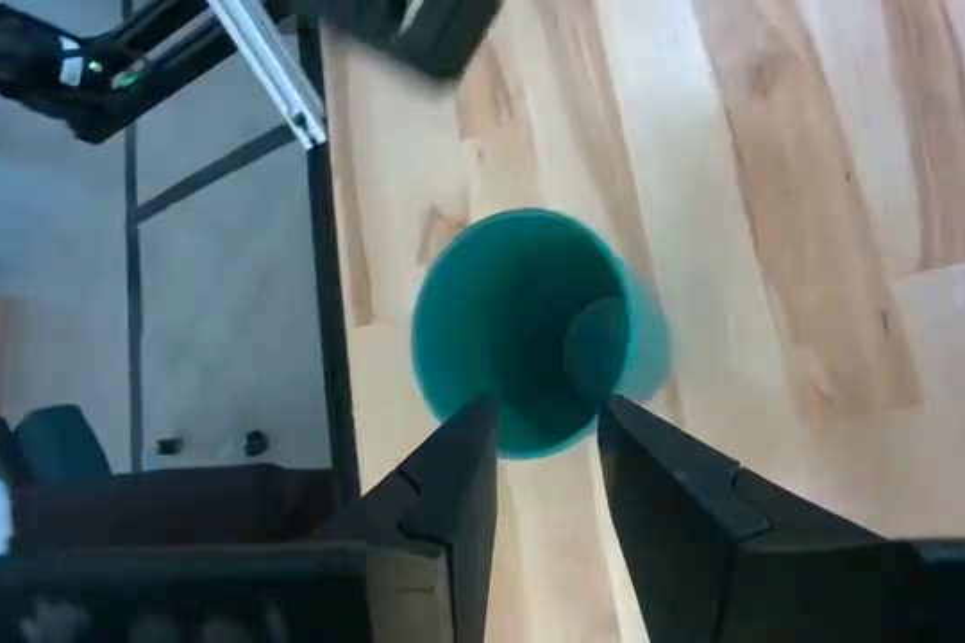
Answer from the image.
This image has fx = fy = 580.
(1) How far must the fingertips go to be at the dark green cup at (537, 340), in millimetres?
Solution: 150 millimetres.
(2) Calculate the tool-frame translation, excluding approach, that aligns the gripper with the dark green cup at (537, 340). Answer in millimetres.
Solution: 3 millimetres to the right and 44 millimetres down.
